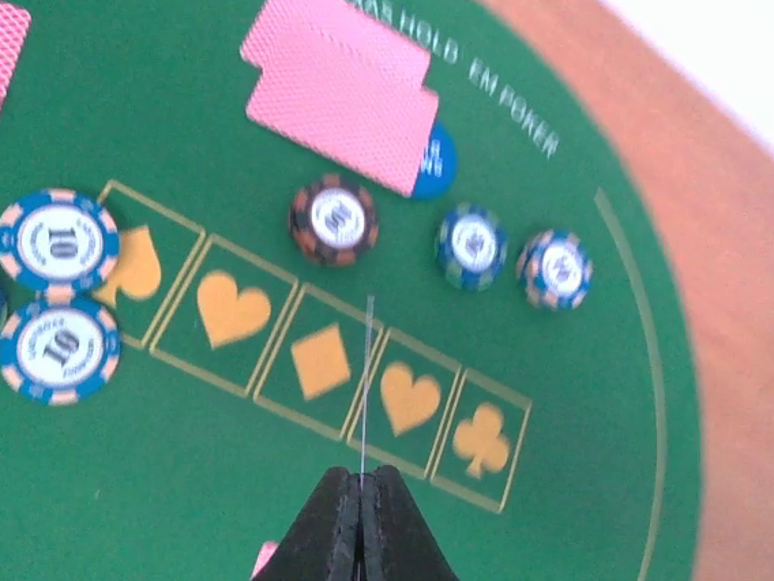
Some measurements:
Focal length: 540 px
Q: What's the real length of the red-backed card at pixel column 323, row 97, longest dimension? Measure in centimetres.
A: 9 cm
